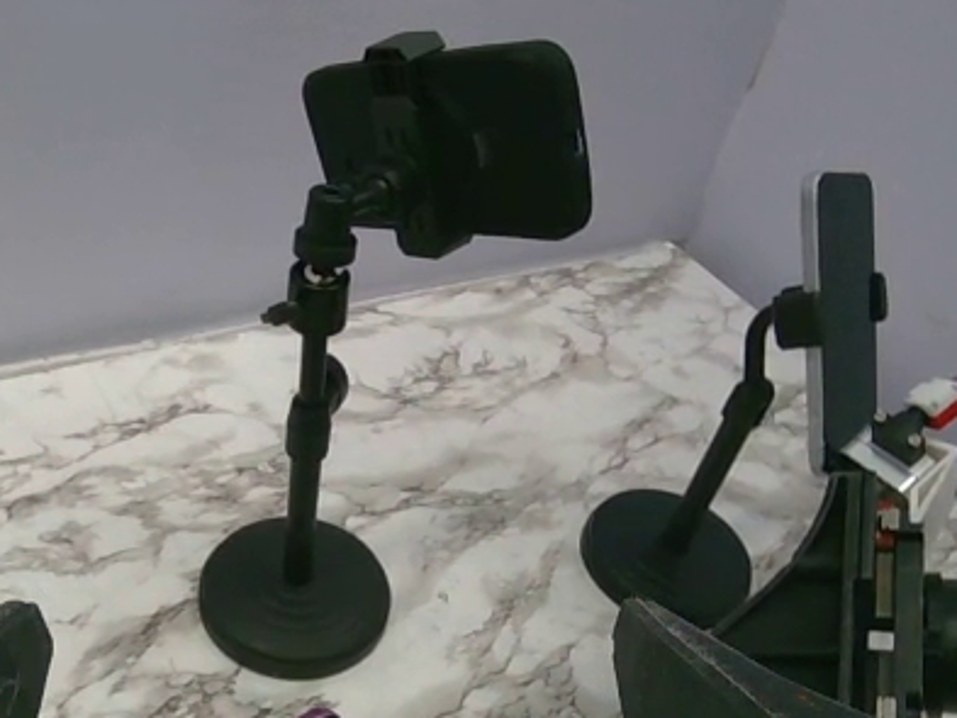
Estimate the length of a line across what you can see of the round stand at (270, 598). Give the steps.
True size ≈ 10.8 cm
Endpoints: (200, 598), (388, 598)
Size in pixels = 388 - 200 = 188 px
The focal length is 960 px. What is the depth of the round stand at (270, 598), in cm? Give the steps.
Depth = focal length × true size / size in pixels = 960 × 10.8 / 188 = 55.1 cm
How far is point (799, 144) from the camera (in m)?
0.84
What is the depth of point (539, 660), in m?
0.56
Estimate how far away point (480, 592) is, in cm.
59.4
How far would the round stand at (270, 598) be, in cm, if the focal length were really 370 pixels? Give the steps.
Depth = focal length × true size / size in pixels = 370 × 10.8 / 188 = 21.3 cm
